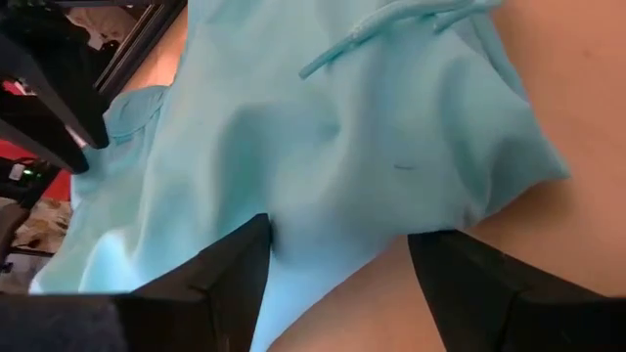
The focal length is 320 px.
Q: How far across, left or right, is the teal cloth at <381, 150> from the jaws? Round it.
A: Roughly 0.01 m to the right.
